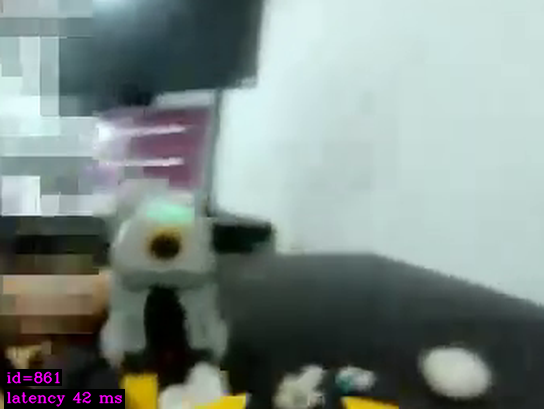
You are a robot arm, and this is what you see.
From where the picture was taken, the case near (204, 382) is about 0.177 m away.
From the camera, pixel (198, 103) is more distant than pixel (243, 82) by 0.108 m.
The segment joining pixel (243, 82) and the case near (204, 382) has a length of 0.638 m.
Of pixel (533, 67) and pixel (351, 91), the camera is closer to pixel (533, 67).
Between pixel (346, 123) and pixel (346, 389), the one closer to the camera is pixel (346, 389).
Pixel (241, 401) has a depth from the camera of 0.097 m.
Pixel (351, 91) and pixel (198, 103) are 0.468 m apart.
